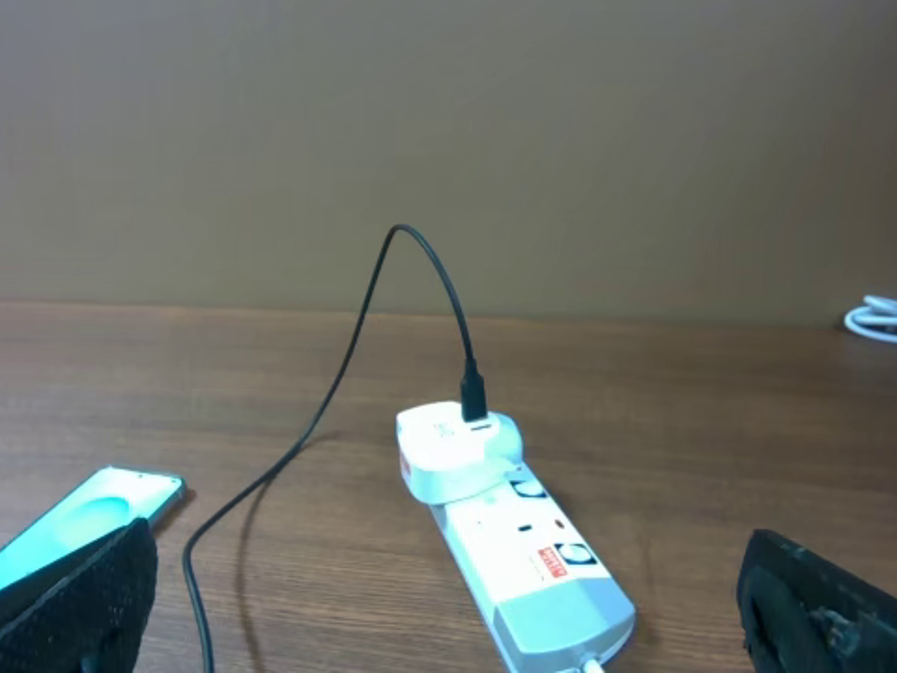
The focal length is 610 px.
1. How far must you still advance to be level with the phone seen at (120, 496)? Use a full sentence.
Looking down the gripper's axis, the fingertips are behind the phone seen at (120, 496) by 9.0 in.
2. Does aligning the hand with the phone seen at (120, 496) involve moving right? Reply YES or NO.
NO
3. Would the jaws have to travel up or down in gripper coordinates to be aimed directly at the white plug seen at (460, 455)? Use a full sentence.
To aim directly at the white plug seen at (460, 455), the end effector must shift, in its own frame, down.
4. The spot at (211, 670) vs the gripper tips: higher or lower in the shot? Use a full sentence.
The spot at (211, 670) is lower in the shot.
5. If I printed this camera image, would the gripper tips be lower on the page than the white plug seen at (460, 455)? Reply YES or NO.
YES.
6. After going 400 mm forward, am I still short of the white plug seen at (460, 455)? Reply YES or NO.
NO
